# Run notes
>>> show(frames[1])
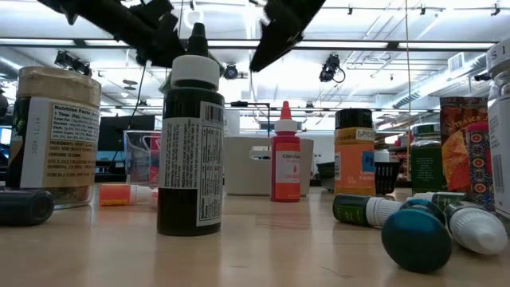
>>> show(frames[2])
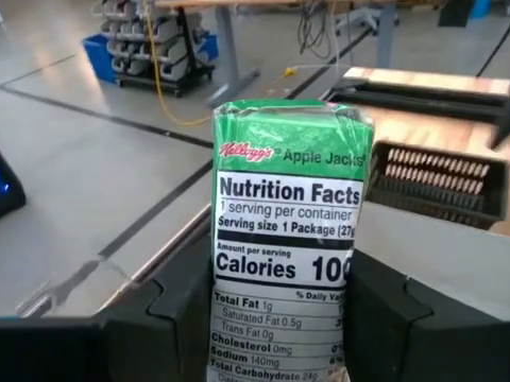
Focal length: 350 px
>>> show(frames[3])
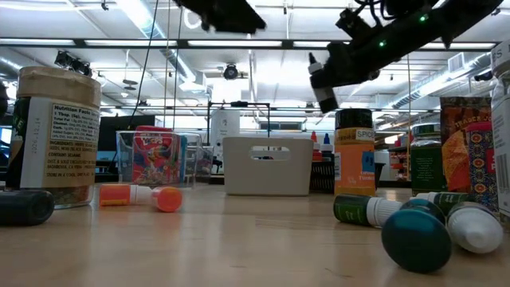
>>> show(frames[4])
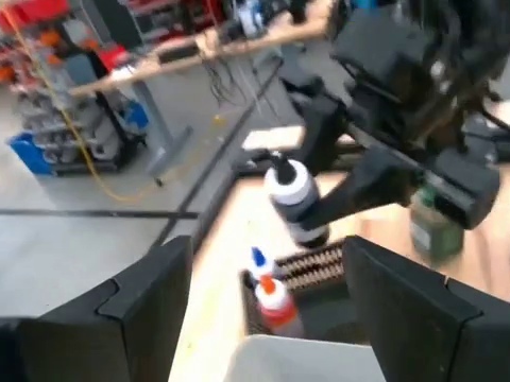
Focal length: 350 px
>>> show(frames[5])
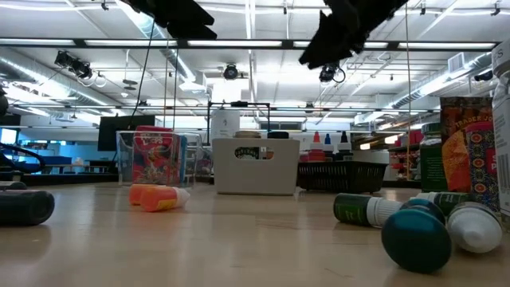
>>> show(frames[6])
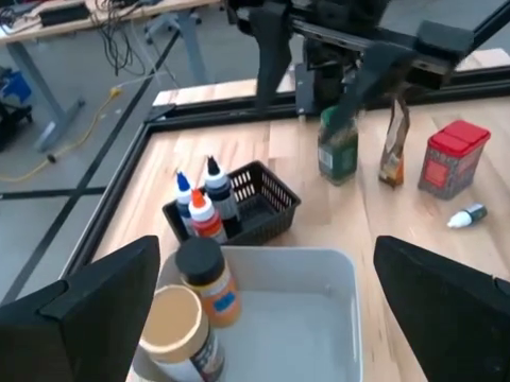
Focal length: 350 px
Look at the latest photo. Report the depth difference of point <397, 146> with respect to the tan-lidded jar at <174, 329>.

17.9 cm

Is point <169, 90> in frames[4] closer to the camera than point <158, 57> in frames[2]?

No

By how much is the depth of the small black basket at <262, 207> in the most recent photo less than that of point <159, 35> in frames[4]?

411.7 cm

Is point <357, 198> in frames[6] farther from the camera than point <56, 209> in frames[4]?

No

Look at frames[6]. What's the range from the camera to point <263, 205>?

50.7 cm

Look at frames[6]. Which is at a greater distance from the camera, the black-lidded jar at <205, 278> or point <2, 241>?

Point <2, 241>

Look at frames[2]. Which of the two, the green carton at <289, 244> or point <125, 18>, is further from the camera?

Point <125, 18>

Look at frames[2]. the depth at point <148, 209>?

185.6 cm

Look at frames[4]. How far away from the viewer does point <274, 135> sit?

77.8 cm

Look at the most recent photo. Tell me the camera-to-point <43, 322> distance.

5.6 cm

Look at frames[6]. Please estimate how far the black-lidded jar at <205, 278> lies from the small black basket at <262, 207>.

20.7 cm

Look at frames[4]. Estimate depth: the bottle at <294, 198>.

24.6 cm

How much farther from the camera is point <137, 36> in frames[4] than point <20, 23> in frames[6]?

276.8 cm

